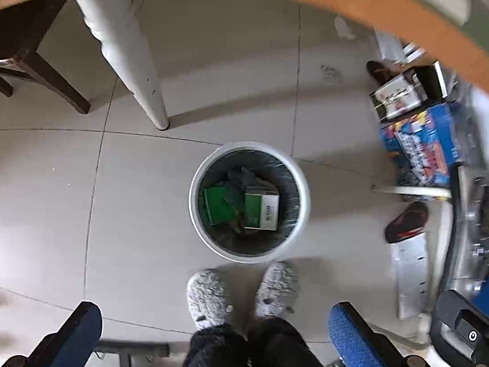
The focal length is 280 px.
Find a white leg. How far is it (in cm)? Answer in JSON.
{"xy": [131, 51], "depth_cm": 34.3}
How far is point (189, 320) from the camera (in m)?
0.828
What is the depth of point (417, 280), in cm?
84.2
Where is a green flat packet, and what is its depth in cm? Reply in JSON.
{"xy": [219, 205], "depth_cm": 64.8}
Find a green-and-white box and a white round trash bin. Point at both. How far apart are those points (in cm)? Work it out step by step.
Green-and-white box: pixel (261, 210), depth ≈ 63.0 cm
White round trash bin: pixel (295, 205), depth ≈ 59.8 cm
Gap in the image plane ≈ 7.4 cm
Depth gap = 63.0 - 59.8 = 3.2 cm
Distance = √(gap in the image plane² + depth gap²) = √(7.4² + 3.2²) = 8.1 cm
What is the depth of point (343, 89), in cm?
82.6
